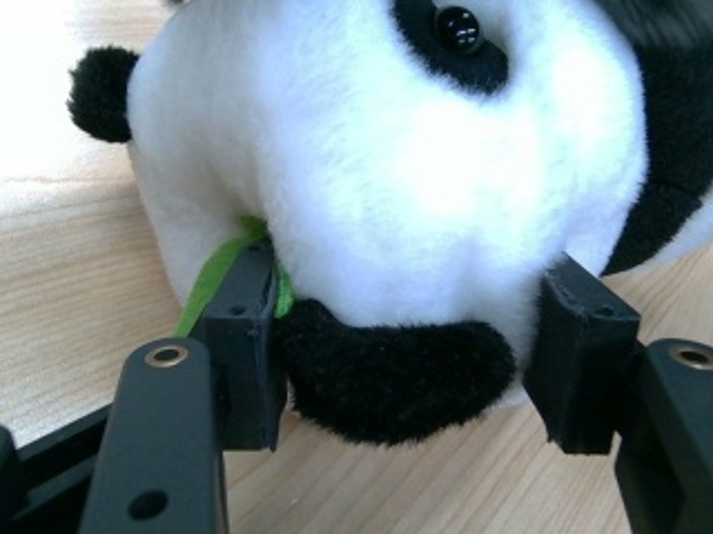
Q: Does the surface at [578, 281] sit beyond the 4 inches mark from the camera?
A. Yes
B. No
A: B
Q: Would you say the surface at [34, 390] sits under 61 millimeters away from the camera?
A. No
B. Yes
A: A
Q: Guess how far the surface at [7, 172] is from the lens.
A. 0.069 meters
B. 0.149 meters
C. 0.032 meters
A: B
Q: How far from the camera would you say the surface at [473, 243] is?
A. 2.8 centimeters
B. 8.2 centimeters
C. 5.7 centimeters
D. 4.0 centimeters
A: B
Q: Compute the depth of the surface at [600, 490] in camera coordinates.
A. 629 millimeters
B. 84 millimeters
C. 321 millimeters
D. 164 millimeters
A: D
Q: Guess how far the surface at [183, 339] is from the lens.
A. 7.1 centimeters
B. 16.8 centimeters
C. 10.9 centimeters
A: A
